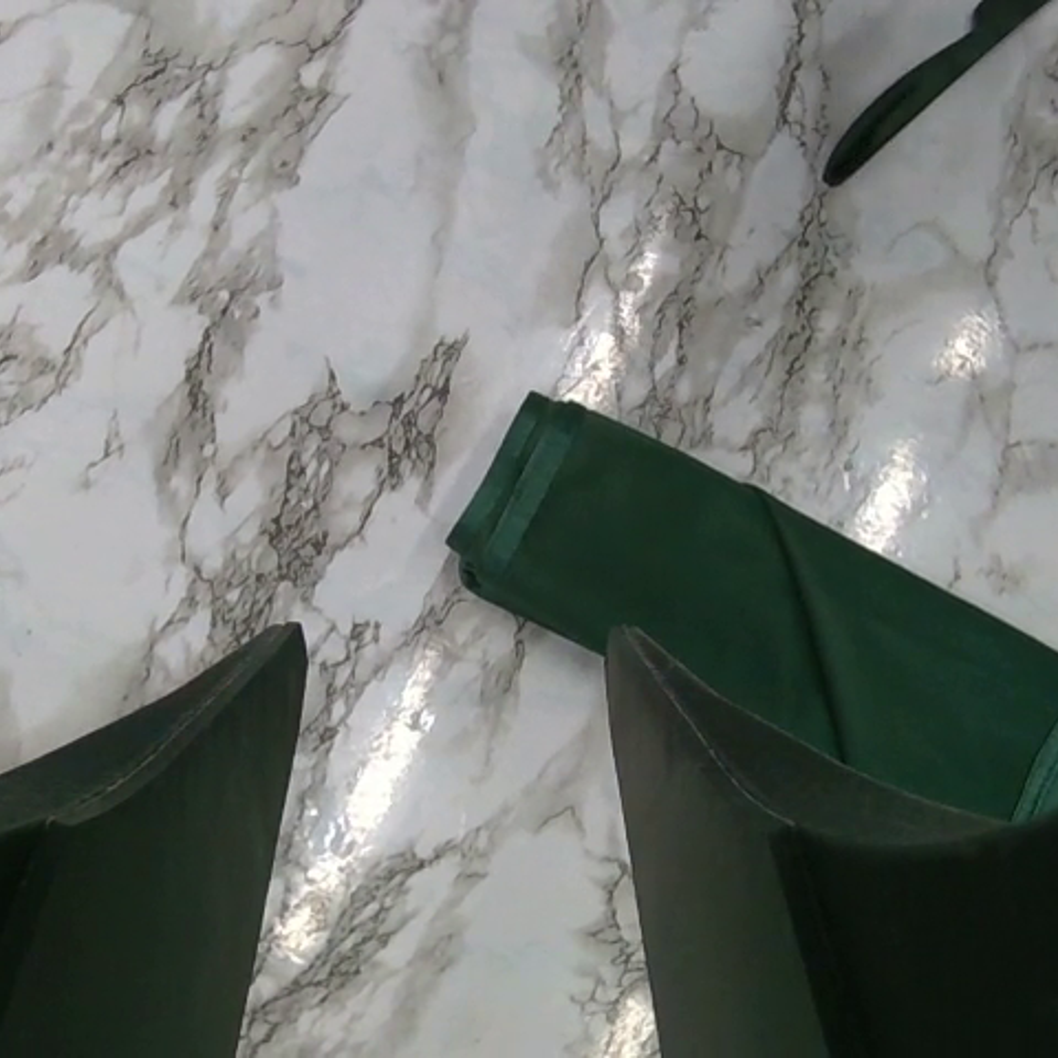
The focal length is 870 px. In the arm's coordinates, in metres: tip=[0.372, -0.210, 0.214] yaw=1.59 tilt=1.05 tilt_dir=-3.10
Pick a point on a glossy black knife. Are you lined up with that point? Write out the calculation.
Glossy black knife: at (977, 42)
Where the gripper would land, going straight down: (497, 674)
Gap right in the image ≈ 0.209 m
Gap up in the image ≈ 0.265 m
Image right, in the arm's axes = (cos(yaw), sin(yaw)) = (cos(1.59), sin(1.59)) = (-0.019, 1.000)
Image up, in the arm's axes = (-sin(yaw), cos(yaw)) = (-1.000, -0.019)
Move = gap right × image right + gap up × image up = 0.209 × (-0.019, 1.000) + 0.265 × (-1.000, -0.019) = (-0.269, 0.204) m
Target = tip + move = (0.372, -0.210) + (-0.269, 0.204) = (0.103, -0.006) m
Distance to move = √((-0.269)² + 0.204²) = 0.338 m
Lined up (within 0.02 m)? 0.338 ≥ 0.02, so no
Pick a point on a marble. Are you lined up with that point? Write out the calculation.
Marble: at (179, 298)
Where the gripper would land, going straight down: (497, 674)
Gap right in the image ≈ -0.132 m
Gap up in the image ≈ 0.157 m
Image right, in the arm's axes = (cos(yaw), sin(yaw)) = (cos(1.59), sin(1.59)) = (-0.019, 1.000)
Image up, in the arm's axes = (-sin(yaw), cos(yaw)) = (-1.000, -0.019)
Move = gap right × image right + gap up × image up = -0.132 × (-0.019, 1.000) + 0.157 × (-1.000, -0.019) = (-0.154, -0.135) m
Target = tip + move = (0.372, -0.210) + (-0.154, -0.135) = (0.218, -0.345) m
Distance to move = √((-0.154)² + (-0.135)²) = 0.205 m
Lined up (within 0.02 m)? 0.205 ≥ 0.02, so no
